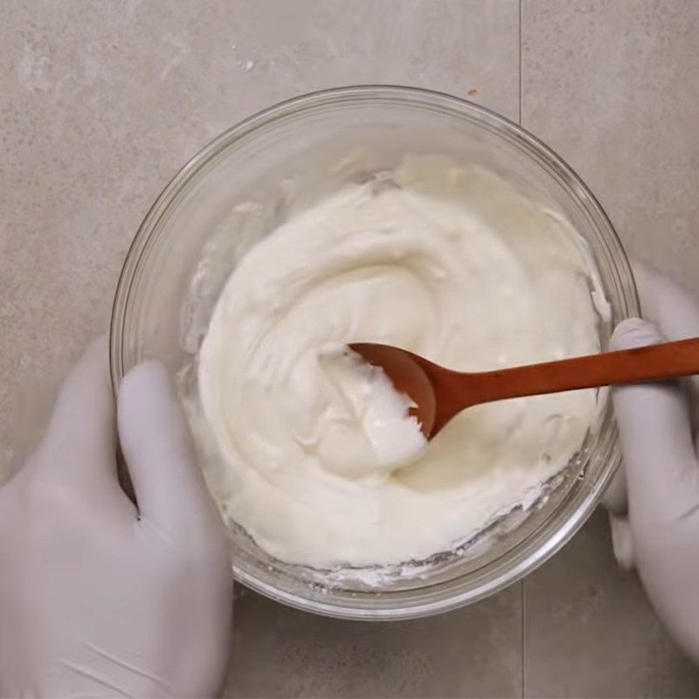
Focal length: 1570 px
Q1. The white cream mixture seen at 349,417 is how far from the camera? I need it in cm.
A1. 63.9 cm

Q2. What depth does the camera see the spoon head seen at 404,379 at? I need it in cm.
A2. 62.4 cm

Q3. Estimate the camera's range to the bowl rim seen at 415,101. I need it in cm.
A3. 62.8 cm

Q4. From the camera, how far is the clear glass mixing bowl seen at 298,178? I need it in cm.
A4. 64.8 cm

